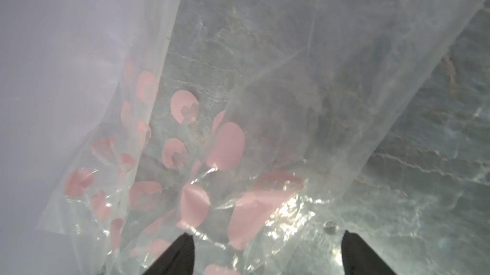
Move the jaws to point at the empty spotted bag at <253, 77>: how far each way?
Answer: 0.007 m to the left; 0.054 m up.
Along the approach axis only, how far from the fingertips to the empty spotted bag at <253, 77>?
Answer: Approx. 0.082 m.
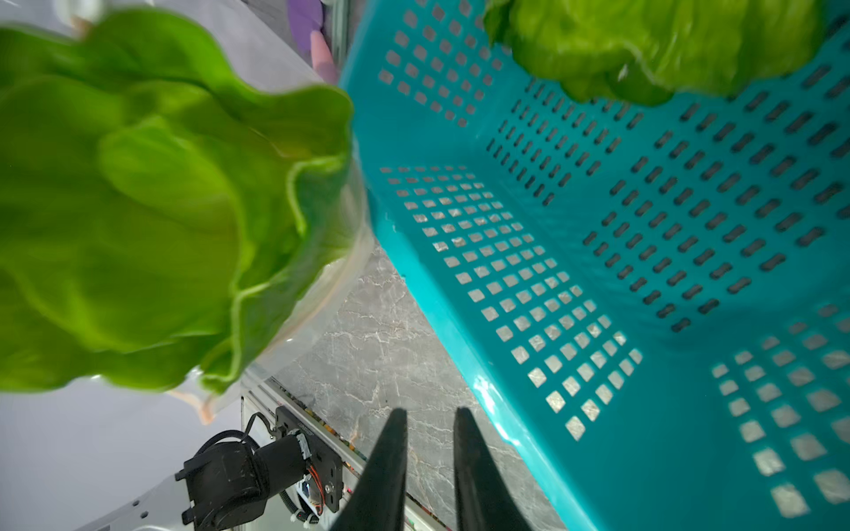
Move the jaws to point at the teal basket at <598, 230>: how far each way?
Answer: 0.105 m to the right; 0.020 m up.
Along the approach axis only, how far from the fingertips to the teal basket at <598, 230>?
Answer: Approx. 0.111 m.
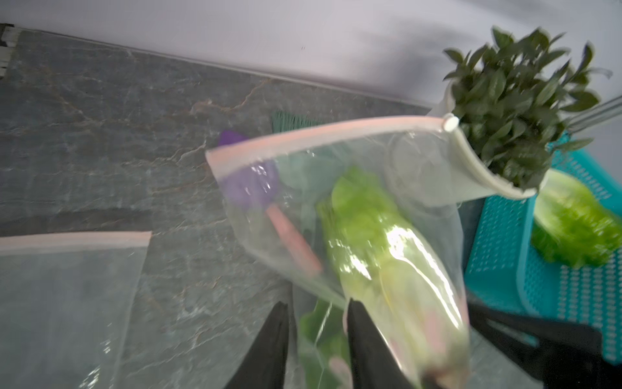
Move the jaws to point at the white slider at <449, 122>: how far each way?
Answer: 0.146 m to the right; 0.044 m up.
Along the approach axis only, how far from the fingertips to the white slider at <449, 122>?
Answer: Approx. 0.179 m.
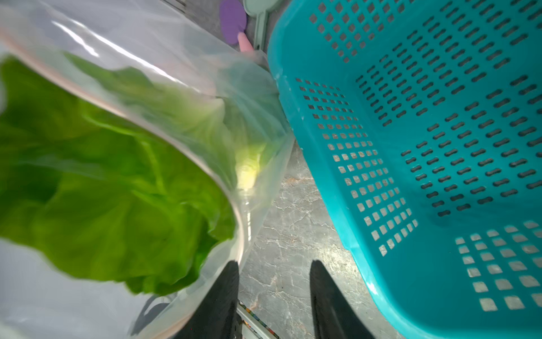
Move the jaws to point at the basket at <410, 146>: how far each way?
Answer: 0.144 m to the right; 0.015 m up.
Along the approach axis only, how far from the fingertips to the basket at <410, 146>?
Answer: Approx. 0.125 m.
